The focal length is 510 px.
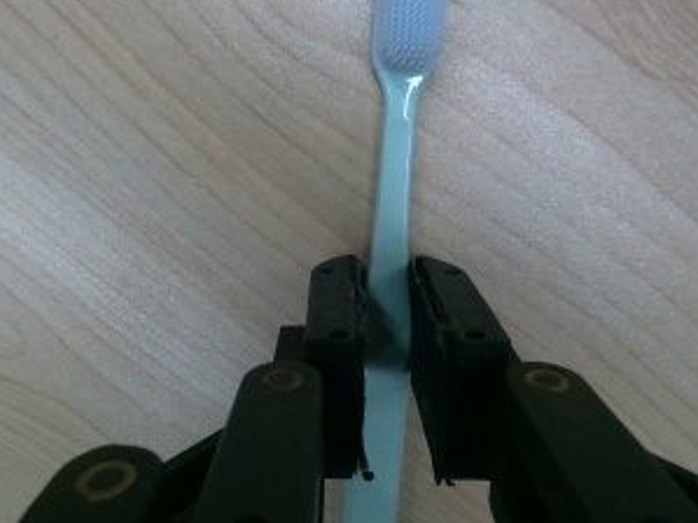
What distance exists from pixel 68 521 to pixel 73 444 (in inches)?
3.29

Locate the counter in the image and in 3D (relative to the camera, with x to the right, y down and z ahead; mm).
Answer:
(80,162), at (-56, -21, 105)

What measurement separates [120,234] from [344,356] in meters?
0.06

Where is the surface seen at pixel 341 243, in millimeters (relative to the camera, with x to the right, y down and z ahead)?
(-1, -4, 107)

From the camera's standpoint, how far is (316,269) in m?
0.10

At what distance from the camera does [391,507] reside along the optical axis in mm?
101

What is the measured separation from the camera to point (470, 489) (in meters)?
0.12

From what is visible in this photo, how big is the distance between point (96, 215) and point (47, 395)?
4.7 cm

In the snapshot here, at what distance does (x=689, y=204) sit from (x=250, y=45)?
92mm

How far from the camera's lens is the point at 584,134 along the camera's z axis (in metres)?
0.10

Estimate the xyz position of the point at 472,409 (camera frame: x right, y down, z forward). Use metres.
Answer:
(0.018, 0.021, 0.073)

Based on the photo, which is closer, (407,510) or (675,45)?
(675,45)

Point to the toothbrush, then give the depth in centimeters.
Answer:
[393, 162], 10.0 centimeters

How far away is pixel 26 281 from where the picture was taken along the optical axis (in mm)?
112

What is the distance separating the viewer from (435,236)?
4.18 inches

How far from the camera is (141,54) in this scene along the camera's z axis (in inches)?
3.92

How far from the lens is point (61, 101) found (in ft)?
0.34

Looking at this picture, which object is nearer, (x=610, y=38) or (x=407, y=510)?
(x=610, y=38)
